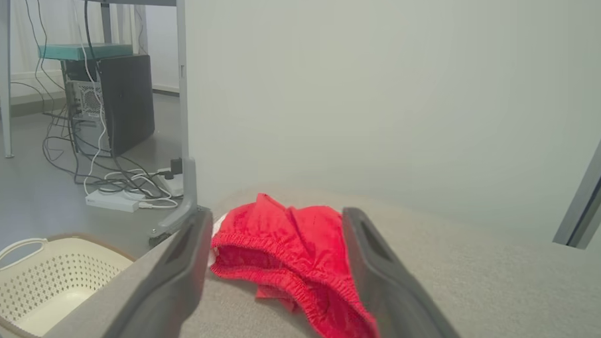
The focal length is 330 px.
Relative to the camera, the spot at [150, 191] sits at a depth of 49 in.
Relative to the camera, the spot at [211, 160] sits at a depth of 37 in.
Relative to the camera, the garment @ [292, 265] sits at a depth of 10 in.
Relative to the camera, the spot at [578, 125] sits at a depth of 25 in.
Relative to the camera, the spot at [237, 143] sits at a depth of 35 in.
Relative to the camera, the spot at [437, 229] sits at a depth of 17 in.
